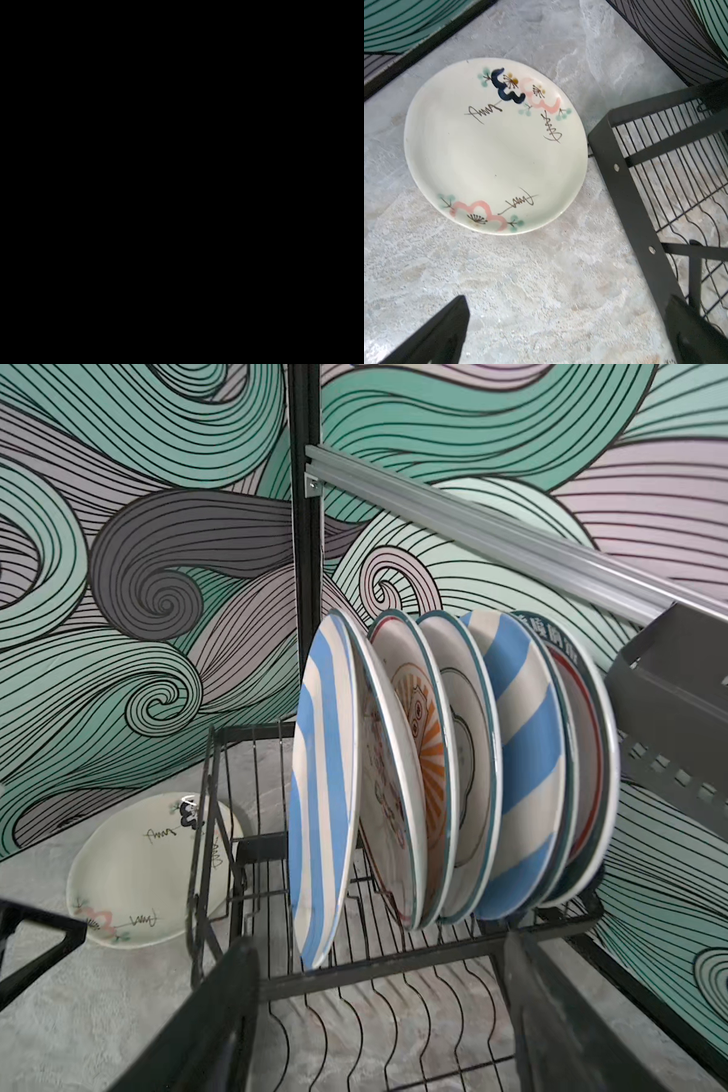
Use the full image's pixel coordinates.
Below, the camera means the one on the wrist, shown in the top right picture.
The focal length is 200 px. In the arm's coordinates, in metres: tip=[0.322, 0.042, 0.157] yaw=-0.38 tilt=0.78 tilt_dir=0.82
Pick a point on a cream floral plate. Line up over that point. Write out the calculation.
Cream floral plate: at (496, 148)
Going straight down, the gripper lands at: (520, 267)
Gap right in the image ≈ -0.034 m
Gap up in the image ≈ 0.128 m
Image right, in the arm's axes = (cos(yaw), sin(yaw)) = (cos(-0.38), sin(-0.38)) = (0.929, -0.371)
Image up, in the arm's axes = (-sin(yaw), cos(yaw)) = (0.371, 0.929)
Move = gap right × image right + gap up × image up = -0.034 × (0.929, -0.371) + 0.128 × (0.371, 0.929) = (0.016, 0.132) m
Goal = tip + move = (0.322, 0.042) + (0.016, 0.132) = (0.338, 0.174) m
Length of the move = √(0.016² + 0.132²) = 0.133 m
Lined up to begin with (within 0.02 m)? 0.133 ≥ 0.02, so no
